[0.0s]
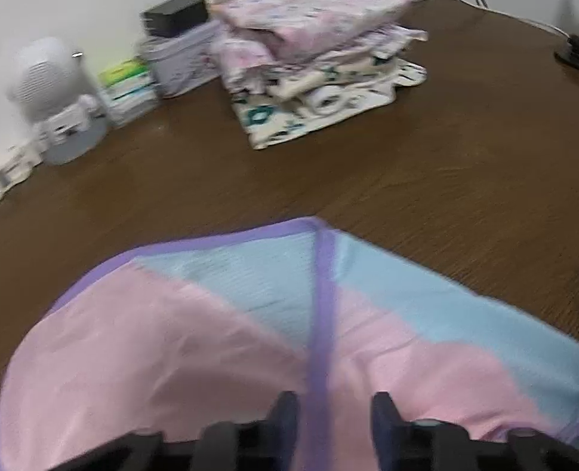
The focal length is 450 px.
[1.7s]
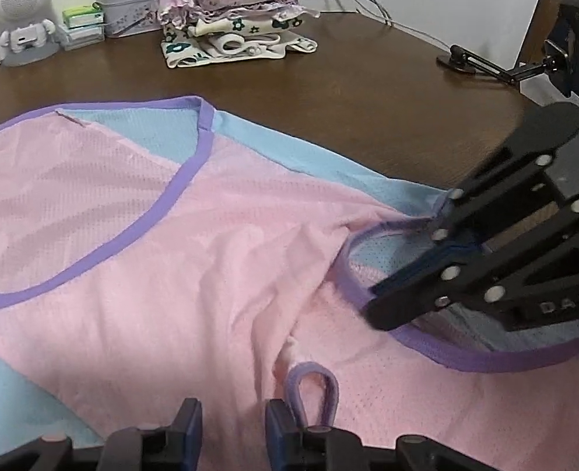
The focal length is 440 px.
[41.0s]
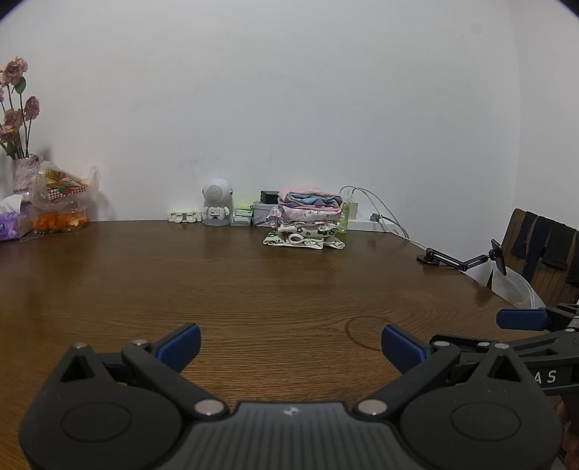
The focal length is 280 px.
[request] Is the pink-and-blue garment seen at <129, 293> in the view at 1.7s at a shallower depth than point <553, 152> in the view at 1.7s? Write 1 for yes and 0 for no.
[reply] 0
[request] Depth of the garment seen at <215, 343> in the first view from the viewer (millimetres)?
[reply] 240 mm.
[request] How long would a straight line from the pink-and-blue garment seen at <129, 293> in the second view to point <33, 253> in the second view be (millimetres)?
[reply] 69 mm.
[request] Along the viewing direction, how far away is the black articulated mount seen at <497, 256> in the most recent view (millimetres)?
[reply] 536 mm.
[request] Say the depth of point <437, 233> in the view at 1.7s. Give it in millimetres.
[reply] 193 mm.
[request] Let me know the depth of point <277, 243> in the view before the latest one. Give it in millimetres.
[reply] 234 mm.
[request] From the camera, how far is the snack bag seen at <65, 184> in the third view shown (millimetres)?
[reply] 596 mm.
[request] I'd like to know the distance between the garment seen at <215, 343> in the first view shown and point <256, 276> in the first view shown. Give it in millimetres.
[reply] 50 mm.
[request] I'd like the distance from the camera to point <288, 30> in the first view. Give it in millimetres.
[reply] 308 mm.
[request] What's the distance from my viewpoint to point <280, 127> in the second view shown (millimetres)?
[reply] 346 mm.
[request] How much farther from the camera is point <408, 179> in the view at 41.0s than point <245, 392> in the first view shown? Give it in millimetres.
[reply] 679 mm.
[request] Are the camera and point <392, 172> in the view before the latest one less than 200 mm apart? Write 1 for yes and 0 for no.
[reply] 0
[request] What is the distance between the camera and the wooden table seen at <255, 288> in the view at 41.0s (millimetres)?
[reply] 414 mm.
